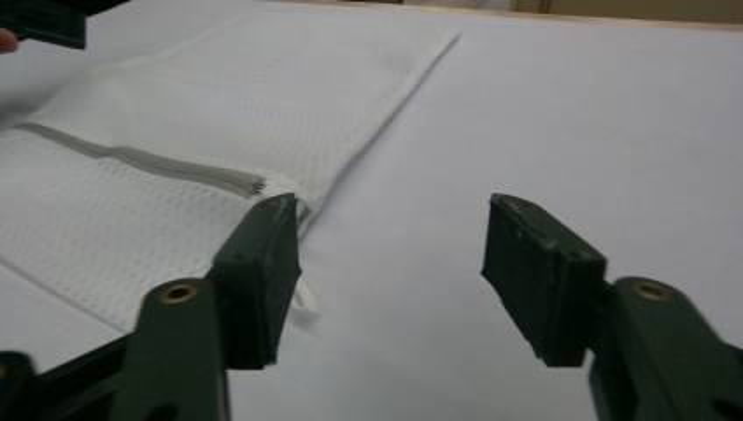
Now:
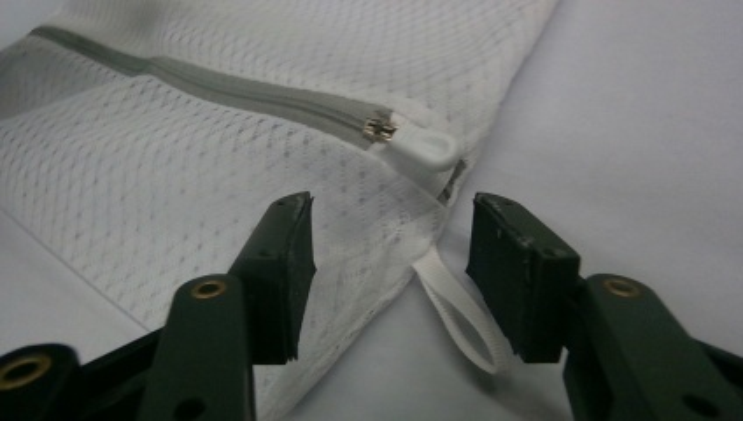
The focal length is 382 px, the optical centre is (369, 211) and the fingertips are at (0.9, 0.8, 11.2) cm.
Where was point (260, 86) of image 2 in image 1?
[190, 165]
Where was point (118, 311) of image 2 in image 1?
[90, 317]
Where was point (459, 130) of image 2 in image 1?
[307, 190]
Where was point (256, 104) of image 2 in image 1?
[186, 175]
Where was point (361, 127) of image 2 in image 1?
[247, 187]
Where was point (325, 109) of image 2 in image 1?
[227, 177]
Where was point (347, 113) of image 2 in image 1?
[240, 179]
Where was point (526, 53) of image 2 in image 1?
[358, 151]
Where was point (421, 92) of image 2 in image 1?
[285, 169]
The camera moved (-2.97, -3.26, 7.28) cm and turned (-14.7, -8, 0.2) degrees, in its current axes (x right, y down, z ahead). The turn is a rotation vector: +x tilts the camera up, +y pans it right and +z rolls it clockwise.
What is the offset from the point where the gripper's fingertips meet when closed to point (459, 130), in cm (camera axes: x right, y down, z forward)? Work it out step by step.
Match in image 1: (307, 190)
Lens distortion: small
Corrected for the turn = (307, 190) rotated by (14.7, 8, -0.2) degrees = (359, 89)
Shift in x = 359 − 459 = -100 px
Pixels from centre = 359 − 369 = -10 px
Depth = (focal length × move right − pixels from centre × move ahead) / shift = (382 × (-2.97) − (-10) × 7.28) / (-100) = (-1134.54 − (-72.8)) / (-100) = -1061.74 / (-100) = 10.6 cm
Right of the camera = (x − centre x) × depth / focal length = (459 − 369) × 10.6 / 382 = 2.5 cm
Down from the camera = (y − centre y) × depth / focal length = (130 − 211) × 10.6 / 382 = -2.2 cm
Offset = (right, down, depth) − fingertips = (2.5, -2.2, 10.6) − (0.9, 0.8, 11.2) = (1.6, -3.0, -0.6) cm
If I closed now, would that point be between the fingertips? no
